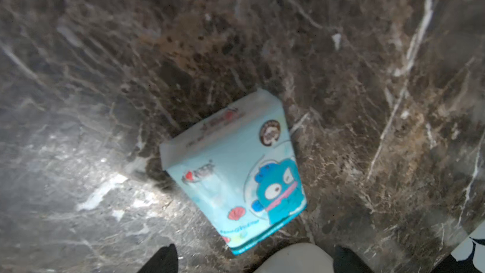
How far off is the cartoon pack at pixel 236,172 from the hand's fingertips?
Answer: 4.2 centimetres
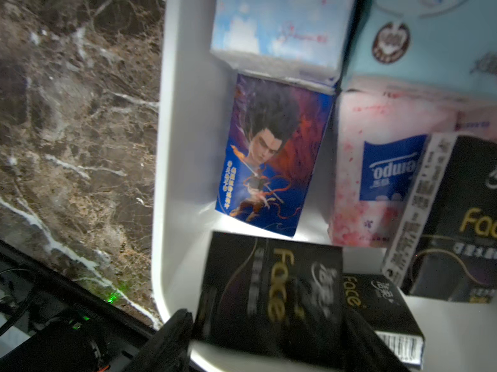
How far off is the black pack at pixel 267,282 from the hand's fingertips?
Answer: 2.4 centimetres
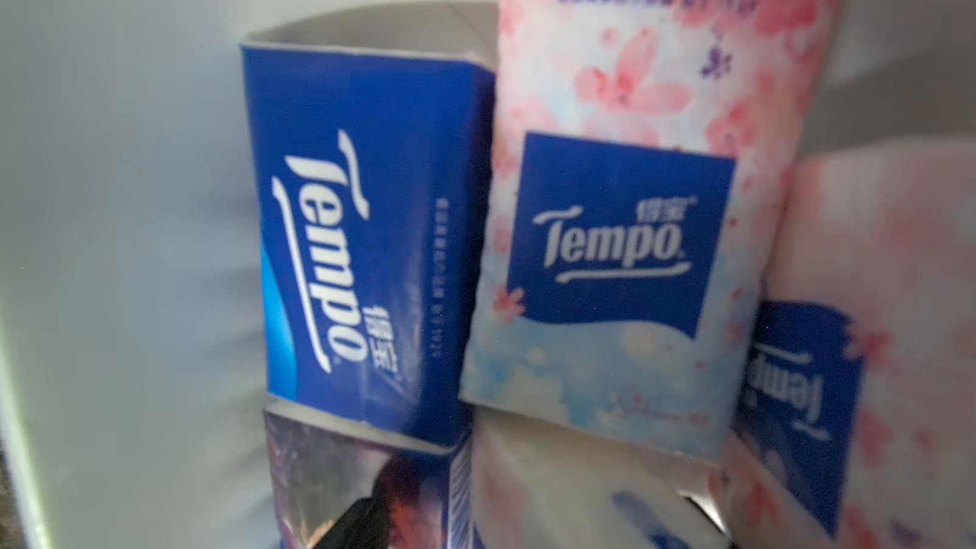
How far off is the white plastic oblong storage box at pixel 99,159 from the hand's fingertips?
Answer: 10.2 centimetres
